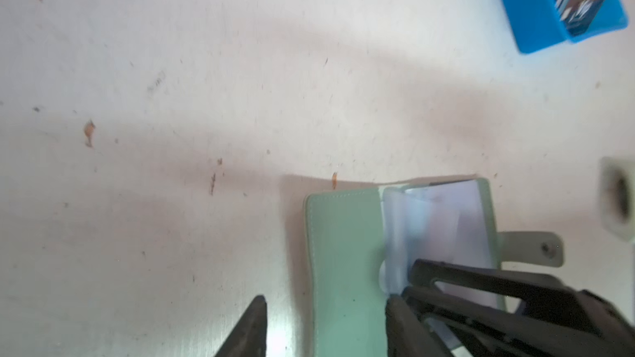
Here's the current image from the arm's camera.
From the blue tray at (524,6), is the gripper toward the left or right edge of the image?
left

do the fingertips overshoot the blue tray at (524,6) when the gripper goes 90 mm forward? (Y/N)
N

